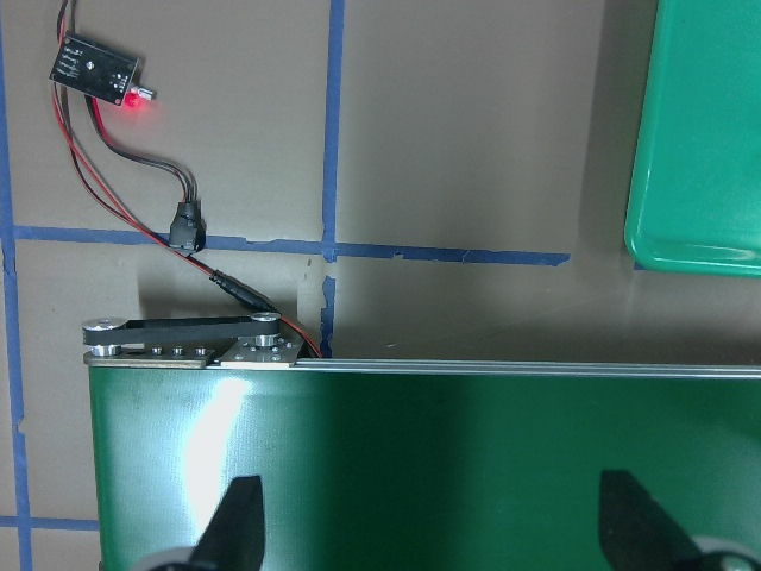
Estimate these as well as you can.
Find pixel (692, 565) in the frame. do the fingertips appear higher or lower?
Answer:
Higher.
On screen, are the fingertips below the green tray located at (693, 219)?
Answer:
Yes.
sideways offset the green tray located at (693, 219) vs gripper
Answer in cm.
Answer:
22.4 right
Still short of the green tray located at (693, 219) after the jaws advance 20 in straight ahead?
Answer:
No.
